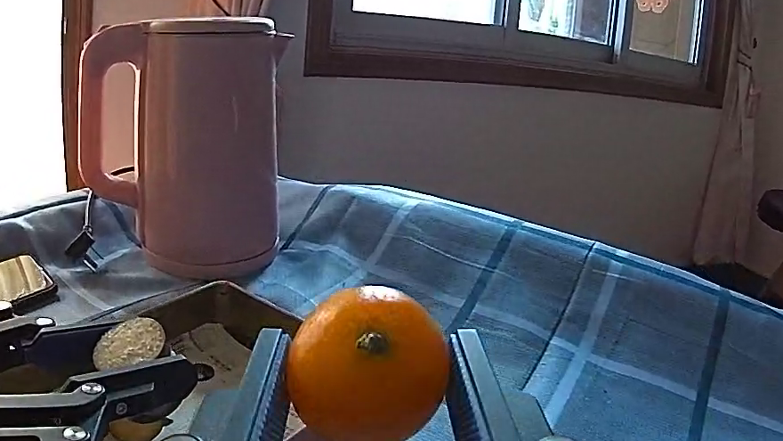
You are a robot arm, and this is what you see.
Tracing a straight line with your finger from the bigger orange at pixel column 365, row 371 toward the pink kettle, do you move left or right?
left
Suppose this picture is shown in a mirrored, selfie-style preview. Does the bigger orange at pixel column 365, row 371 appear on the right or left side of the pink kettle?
left
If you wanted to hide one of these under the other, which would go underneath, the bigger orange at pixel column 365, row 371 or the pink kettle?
the bigger orange
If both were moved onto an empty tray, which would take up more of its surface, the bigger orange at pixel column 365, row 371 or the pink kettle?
the pink kettle
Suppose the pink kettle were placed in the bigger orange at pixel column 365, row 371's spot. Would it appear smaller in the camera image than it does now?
no
